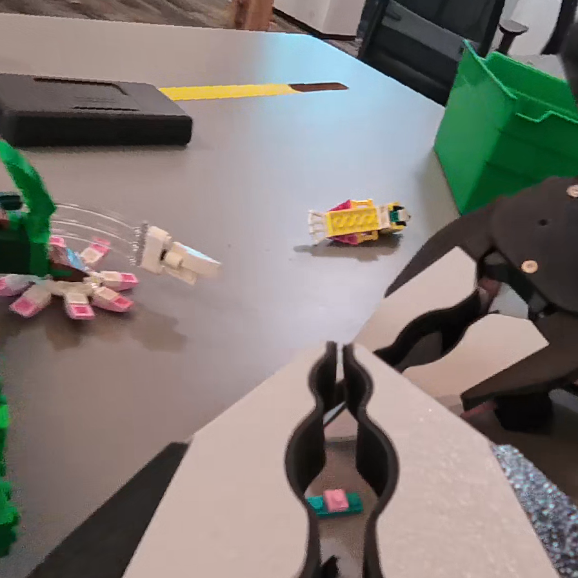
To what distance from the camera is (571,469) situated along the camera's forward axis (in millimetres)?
247

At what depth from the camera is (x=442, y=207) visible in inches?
19.46

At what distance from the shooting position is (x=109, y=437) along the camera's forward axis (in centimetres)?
20.0

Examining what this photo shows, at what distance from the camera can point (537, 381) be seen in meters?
0.19

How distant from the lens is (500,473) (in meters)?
0.08

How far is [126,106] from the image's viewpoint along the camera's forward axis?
41.1 centimetres
